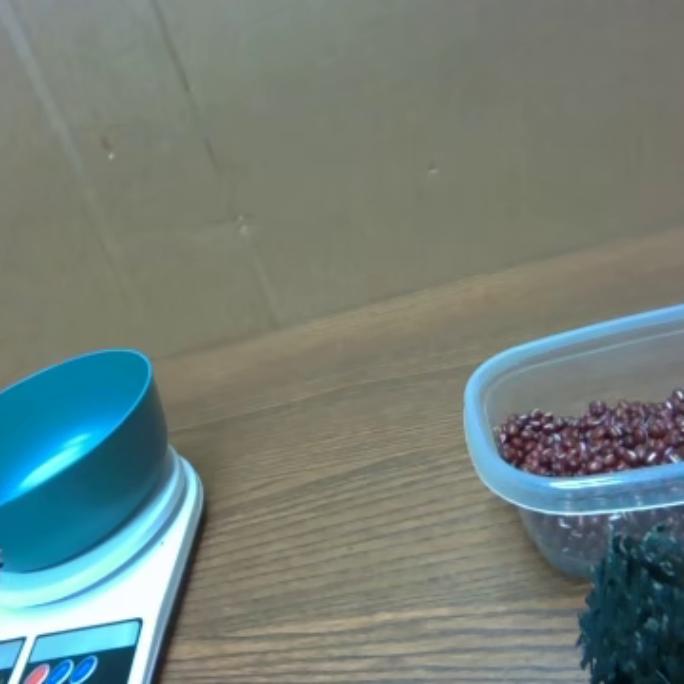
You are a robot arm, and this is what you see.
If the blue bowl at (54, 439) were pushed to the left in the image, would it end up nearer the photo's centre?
no
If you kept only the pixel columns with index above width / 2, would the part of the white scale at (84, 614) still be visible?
no
